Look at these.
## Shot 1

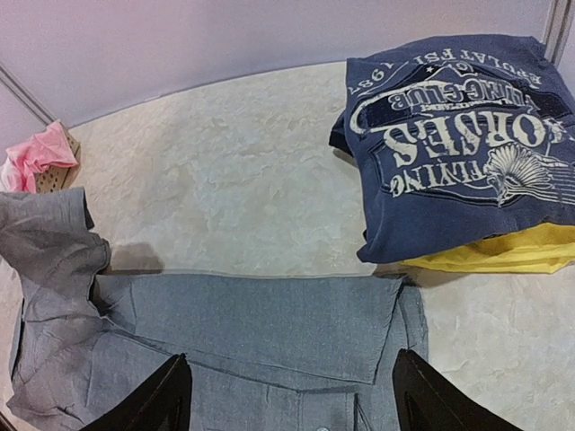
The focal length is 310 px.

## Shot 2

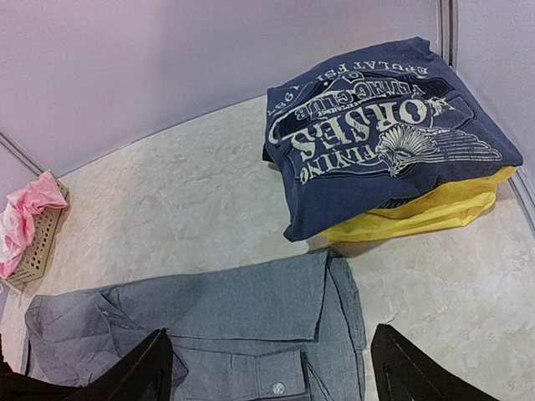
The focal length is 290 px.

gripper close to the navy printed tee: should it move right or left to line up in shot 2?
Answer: Right
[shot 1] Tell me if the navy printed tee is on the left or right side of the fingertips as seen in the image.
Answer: Right
